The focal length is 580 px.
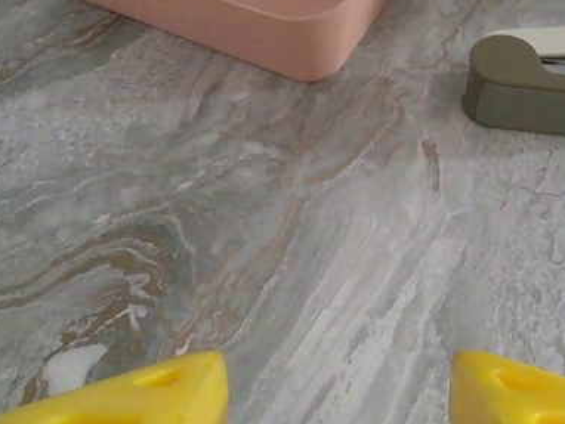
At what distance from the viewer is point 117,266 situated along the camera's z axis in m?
0.221

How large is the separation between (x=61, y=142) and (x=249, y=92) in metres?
0.082

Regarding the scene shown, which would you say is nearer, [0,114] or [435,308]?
[435,308]

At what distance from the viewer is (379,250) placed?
20.9 cm

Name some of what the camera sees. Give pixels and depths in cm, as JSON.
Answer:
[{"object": "tray", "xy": [323, 39], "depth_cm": 22.1}, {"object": "counter", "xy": [147, 256], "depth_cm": 22.2}, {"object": "stapler", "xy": [552, 83], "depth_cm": 20.1}]

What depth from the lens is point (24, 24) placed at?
0.292 meters

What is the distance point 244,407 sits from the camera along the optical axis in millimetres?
191

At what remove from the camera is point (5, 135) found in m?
0.259

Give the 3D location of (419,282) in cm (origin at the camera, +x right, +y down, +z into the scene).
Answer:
(4.8, 2.5, 20.1)

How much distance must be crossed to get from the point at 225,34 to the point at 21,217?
110 millimetres

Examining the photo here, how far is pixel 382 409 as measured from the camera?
0.184 metres

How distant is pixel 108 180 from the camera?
24.0 centimetres

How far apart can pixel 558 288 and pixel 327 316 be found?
7.9 centimetres

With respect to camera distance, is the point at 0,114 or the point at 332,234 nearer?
the point at 332,234

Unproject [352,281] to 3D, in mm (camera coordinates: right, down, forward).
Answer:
(25, 24, 205)

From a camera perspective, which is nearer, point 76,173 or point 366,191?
point 366,191

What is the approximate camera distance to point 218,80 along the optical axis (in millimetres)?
258
